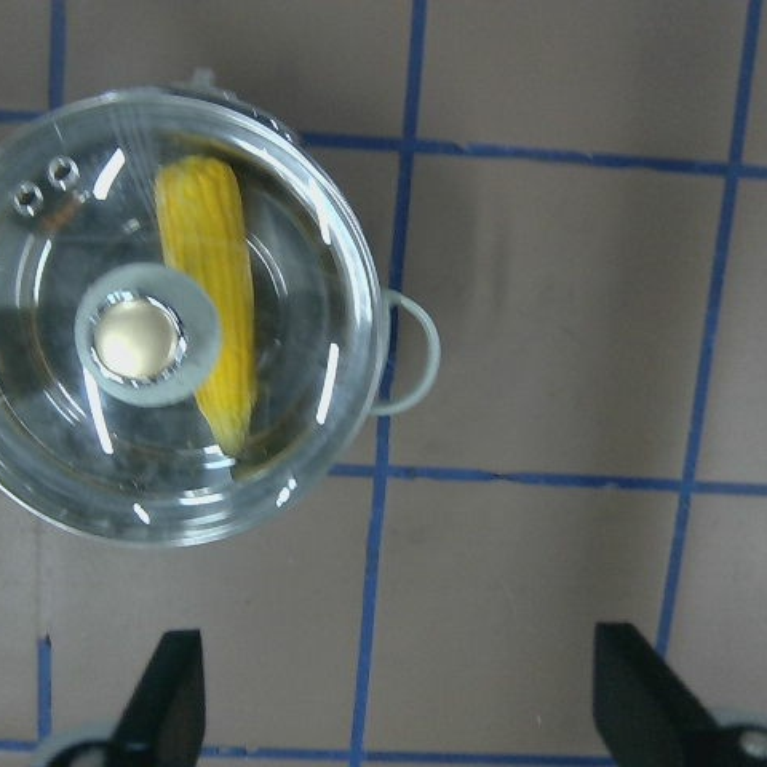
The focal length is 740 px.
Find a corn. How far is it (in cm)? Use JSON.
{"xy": [200, 214], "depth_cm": 42.6}
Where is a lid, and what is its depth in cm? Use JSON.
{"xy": [154, 326], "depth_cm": 34.1}
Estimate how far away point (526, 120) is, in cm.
52.3
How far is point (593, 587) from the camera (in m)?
0.58
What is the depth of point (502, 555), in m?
0.57
